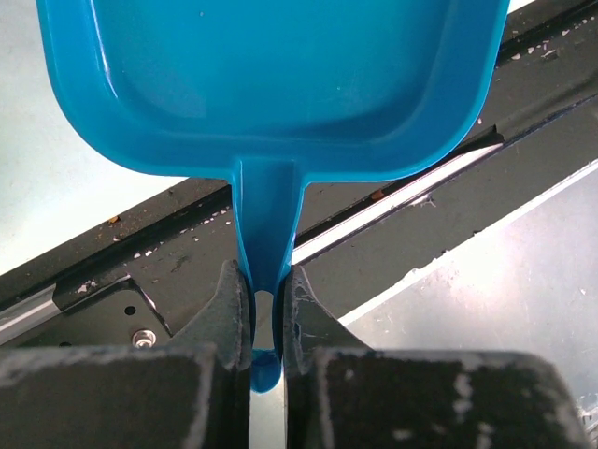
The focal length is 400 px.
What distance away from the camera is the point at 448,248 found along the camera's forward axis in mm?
323

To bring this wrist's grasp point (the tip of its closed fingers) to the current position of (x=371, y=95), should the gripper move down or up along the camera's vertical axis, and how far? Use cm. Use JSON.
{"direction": "up", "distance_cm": 5.8}

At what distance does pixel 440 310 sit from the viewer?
0.344 meters

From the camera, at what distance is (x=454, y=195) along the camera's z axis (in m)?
0.307

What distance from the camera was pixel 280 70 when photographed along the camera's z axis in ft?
0.405

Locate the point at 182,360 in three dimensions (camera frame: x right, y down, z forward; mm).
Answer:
(-10, 12, 34)

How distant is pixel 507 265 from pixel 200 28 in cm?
33.6

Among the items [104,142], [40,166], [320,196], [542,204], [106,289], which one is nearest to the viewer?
[104,142]

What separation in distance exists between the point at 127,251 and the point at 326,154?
15.6 centimetres

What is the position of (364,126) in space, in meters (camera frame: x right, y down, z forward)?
(0.021, -0.031, 0.129)

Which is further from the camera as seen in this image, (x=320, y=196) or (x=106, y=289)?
(x=320, y=196)

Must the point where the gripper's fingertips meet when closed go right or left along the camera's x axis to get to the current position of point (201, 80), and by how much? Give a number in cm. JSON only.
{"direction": "left", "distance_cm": 2.0}

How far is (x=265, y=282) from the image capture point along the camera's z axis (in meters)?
0.120

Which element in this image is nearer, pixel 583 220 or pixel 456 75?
pixel 456 75

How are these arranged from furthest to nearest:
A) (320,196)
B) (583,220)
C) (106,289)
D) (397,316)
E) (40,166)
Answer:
(583,220)
(397,316)
(320,196)
(106,289)
(40,166)

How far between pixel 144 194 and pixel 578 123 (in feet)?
1.116

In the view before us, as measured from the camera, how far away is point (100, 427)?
3.0cm

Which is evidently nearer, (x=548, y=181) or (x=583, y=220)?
(x=548, y=181)

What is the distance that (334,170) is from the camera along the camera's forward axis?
0.117m

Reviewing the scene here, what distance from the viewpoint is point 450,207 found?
1.014 ft

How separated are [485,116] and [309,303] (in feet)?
0.835

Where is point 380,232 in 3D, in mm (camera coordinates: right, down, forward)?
(58, 6, 289)

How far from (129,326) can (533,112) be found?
328 millimetres

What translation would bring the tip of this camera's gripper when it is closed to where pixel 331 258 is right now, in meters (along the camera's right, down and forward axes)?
(0.032, 0.005, 0.131)

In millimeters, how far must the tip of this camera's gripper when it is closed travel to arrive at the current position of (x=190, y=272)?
111

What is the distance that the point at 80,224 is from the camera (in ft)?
0.689

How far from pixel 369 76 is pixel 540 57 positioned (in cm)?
24.6
